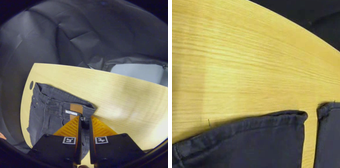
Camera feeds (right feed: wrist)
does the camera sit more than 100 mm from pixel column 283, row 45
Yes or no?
Yes.
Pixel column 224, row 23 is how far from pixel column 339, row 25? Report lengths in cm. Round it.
61 cm.
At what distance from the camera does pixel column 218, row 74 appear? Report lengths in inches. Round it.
6 in.
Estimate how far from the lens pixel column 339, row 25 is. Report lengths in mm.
629 mm.
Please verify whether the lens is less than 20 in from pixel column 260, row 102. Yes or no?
Yes.
